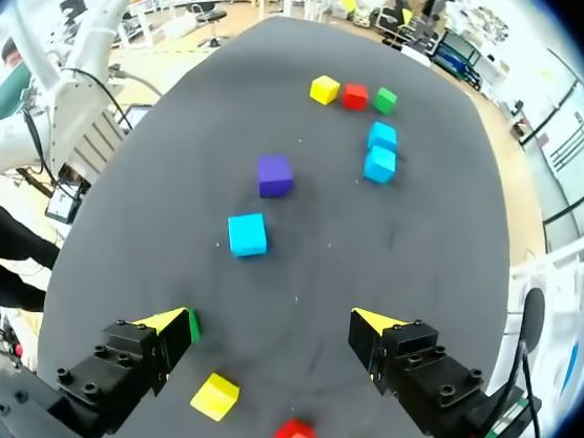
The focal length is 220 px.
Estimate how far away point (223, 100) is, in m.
0.276
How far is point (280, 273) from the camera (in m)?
0.209
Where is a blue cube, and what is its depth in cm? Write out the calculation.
Location: (247, 234)
Edges: (229, 237), (266, 233)
Apparent span = sqrt((266 - 229)**2 + (237 - 233)**2) = 37 px
Physical span ~ 3.1 cm
Depth = focal length * physical span / apparent span = 220 * 3.1 / 37 = 18.4 cm
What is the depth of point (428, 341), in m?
0.061
